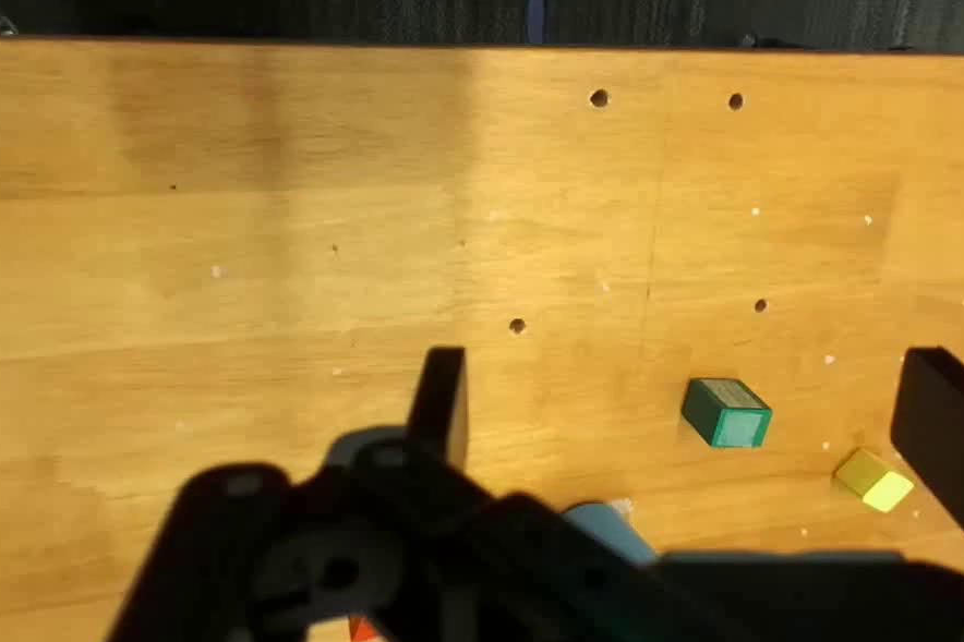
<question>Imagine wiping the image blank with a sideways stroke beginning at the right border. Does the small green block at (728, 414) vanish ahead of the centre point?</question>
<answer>Yes</answer>
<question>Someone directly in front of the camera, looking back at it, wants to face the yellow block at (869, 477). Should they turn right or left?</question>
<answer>Left</answer>
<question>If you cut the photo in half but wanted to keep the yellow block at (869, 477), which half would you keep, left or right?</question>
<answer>Right</answer>
